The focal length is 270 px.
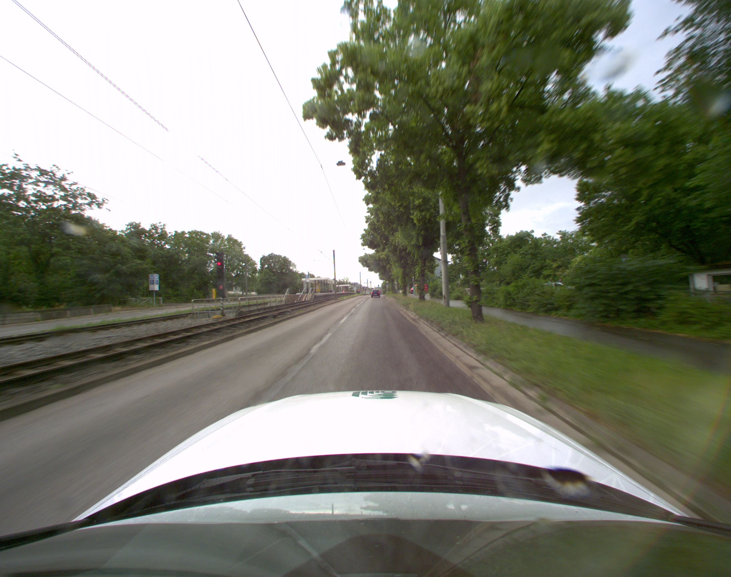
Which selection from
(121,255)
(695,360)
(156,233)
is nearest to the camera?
(695,360)

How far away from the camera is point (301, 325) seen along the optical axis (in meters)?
12.3

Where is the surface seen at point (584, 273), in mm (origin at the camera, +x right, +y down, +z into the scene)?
(7139, -444, 9131)

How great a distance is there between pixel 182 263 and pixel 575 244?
201 ft

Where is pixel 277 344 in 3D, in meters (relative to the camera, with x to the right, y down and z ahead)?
(-2.73, 1.67, 8.04)

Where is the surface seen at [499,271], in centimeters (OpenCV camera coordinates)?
(2205, -254, 4674)

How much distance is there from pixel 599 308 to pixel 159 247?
58.1 meters

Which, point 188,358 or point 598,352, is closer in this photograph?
point 598,352

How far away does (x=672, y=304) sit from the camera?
699cm

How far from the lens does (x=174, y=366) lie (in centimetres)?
586

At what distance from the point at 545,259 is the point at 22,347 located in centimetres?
4256

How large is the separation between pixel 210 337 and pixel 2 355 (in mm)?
4517

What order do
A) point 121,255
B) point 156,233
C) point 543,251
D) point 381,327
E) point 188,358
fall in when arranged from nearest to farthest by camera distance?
1. point 188,358
2. point 381,327
3. point 121,255
4. point 543,251
5. point 156,233

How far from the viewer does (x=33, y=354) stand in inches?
274

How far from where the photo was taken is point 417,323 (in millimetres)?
10693

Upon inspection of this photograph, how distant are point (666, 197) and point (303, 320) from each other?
20.8 metres

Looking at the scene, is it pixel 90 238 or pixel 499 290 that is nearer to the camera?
pixel 499 290

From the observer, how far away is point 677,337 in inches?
243

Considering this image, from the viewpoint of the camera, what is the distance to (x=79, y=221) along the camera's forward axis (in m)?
29.7

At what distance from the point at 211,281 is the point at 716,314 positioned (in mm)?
63698

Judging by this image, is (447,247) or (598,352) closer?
(598,352)

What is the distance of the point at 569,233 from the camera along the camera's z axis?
118 ft

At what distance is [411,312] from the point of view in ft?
48.4
